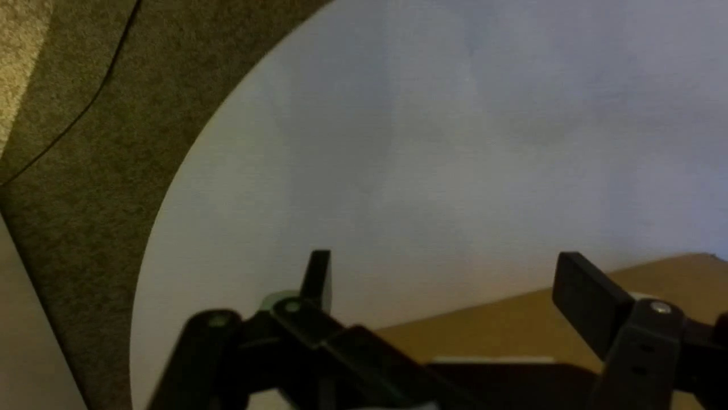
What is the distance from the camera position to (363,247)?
54.5cm

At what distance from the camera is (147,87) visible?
1.448 meters

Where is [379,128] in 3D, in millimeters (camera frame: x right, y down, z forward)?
(16, -96, 505)

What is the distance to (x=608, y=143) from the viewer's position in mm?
453

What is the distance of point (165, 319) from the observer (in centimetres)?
64.7

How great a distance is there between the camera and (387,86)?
0.492 m

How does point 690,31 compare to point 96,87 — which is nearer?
point 690,31

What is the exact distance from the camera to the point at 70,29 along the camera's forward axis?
4.834 ft

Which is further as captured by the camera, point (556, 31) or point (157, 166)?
point (157, 166)

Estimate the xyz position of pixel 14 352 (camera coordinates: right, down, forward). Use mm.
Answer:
(-1377, 567, 1636)

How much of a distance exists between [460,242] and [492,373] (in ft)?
1.415

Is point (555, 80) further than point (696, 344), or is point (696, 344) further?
point (555, 80)

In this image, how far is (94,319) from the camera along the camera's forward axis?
1.741 meters

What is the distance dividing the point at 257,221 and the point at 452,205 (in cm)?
26.3

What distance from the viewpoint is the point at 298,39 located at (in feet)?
1.645

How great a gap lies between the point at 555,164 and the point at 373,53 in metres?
0.243

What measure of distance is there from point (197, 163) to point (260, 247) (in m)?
0.145

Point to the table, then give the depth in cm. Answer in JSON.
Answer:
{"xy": [426, 171], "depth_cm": 50.4}
